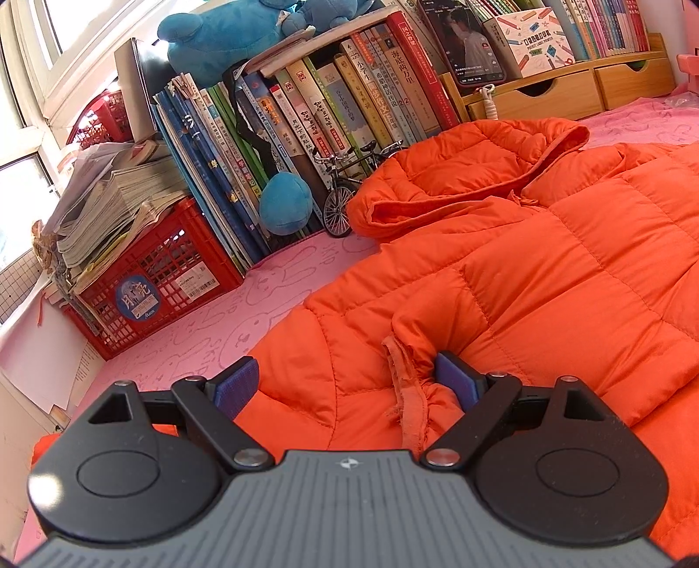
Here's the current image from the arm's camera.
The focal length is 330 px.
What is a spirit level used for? It is used to check whether a surface is perfectly horizontal or vertical.
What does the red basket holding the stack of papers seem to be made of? It seems to be made of plastic.
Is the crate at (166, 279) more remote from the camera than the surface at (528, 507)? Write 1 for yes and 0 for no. 1
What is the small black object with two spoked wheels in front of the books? It is a miniature bicycle.
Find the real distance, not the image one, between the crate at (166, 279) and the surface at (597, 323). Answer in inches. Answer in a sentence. My estimate is 19.2 in.
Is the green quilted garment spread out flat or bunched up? The quilted garment is bunched up, but it is orange rather than green.
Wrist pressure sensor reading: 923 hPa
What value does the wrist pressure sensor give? 923 hPa
